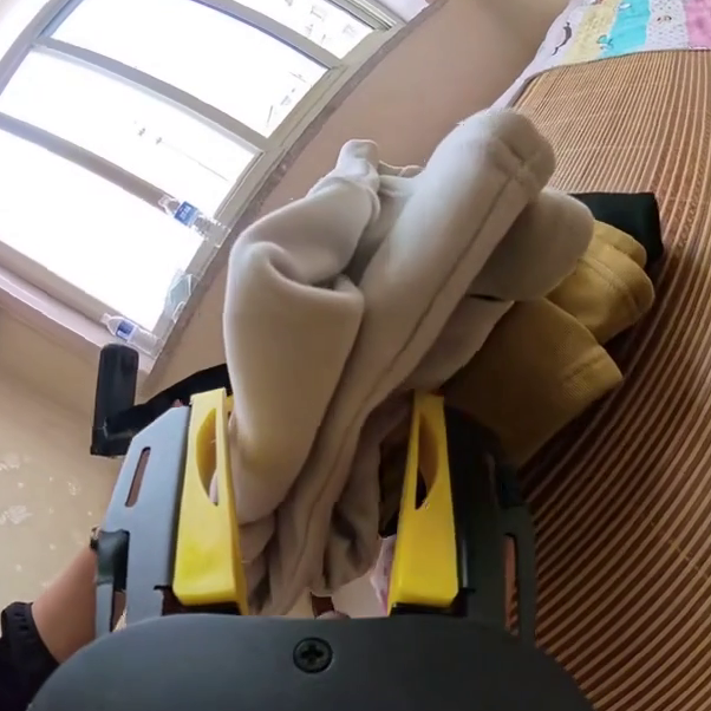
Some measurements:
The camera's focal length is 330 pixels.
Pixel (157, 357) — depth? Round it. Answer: I'd say 101 centimeters.
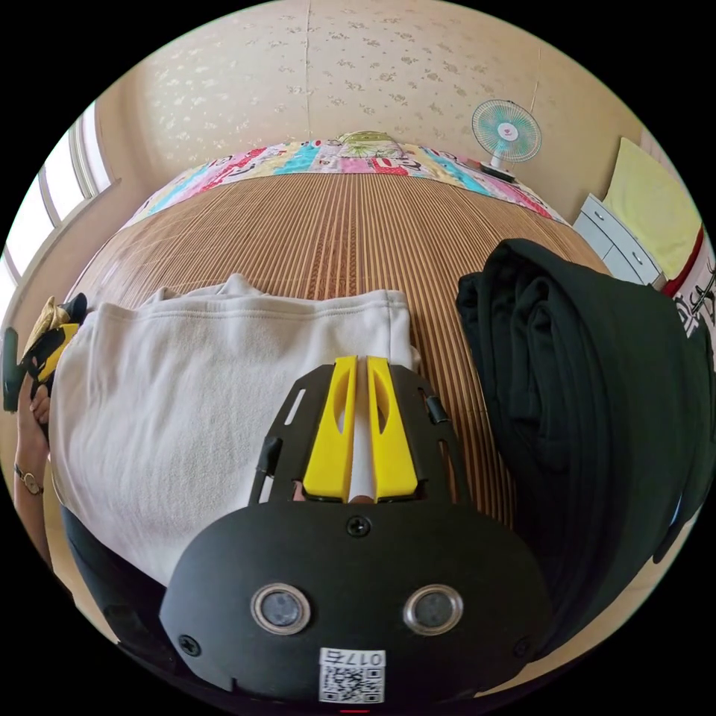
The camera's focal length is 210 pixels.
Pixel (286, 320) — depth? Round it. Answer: I'd say 17 centimeters.
